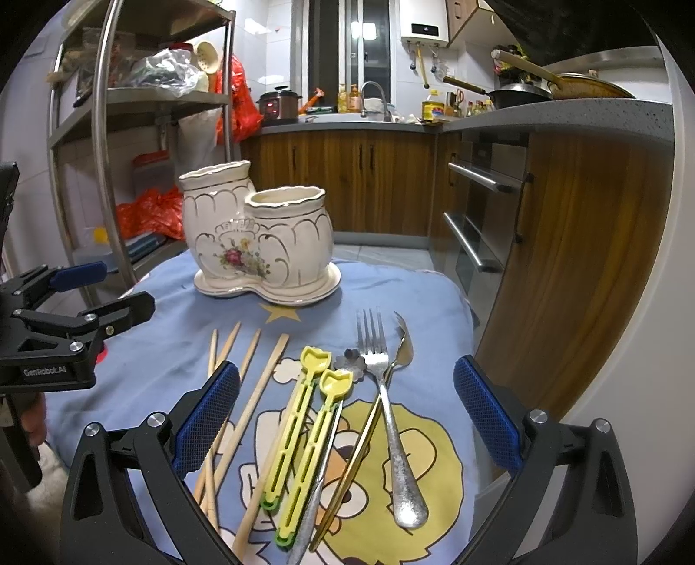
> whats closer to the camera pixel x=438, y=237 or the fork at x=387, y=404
The fork at x=387, y=404
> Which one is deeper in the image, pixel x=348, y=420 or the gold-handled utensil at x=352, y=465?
Pixel x=348, y=420
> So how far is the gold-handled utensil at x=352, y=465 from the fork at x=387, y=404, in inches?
2.0 inches
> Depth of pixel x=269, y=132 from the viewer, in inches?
54.4 inches
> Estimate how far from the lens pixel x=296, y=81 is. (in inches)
65.1 inches
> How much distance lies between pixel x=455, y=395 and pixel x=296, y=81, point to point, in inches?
91.6 inches
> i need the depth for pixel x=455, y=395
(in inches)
7.3 inches
